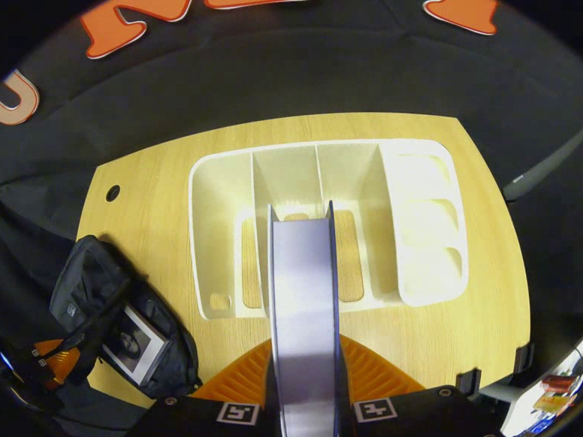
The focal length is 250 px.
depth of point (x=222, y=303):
40.3 cm
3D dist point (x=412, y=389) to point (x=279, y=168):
32.6 cm
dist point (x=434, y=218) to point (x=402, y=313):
20.9 cm
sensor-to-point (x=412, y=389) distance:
6.7 cm
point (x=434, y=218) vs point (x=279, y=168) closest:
Point (x=434, y=218)
